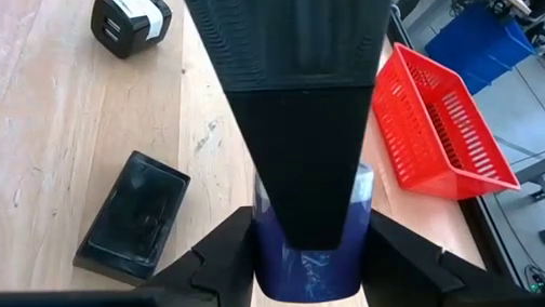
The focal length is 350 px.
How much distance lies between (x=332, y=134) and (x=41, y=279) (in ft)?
0.488

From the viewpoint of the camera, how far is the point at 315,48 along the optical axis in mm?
58

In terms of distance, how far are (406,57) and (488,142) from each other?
0.120 metres

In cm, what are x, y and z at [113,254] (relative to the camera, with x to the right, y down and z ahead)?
(-7.1, 4.5, 15.4)

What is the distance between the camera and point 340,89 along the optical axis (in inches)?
2.47

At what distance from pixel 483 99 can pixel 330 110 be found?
12.226 ft

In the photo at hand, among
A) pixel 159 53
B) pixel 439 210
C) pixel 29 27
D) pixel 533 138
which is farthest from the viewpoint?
pixel 533 138

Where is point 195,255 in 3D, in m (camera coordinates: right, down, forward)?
(-0.016, 0.021, 0.072)

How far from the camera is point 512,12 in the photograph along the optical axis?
2543 mm

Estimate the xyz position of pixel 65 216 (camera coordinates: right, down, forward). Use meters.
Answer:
(-0.099, 0.030, 0.166)

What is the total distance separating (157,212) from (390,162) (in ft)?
0.787

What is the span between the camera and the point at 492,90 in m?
3.485

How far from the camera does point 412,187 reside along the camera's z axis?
0.319 m

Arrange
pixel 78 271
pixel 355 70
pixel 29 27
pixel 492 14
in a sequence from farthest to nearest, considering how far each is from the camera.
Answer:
pixel 492 14
pixel 29 27
pixel 78 271
pixel 355 70

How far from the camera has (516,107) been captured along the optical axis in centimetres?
357.6

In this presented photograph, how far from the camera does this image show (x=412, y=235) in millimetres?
81

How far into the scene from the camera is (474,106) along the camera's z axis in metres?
0.378

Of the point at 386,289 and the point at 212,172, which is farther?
the point at 212,172

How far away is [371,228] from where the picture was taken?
87mm

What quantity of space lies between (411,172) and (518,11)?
2.927m

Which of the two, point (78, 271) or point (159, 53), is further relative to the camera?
point (159, 53)

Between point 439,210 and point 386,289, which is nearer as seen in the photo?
point 386,289

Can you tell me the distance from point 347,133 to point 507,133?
3615 mm
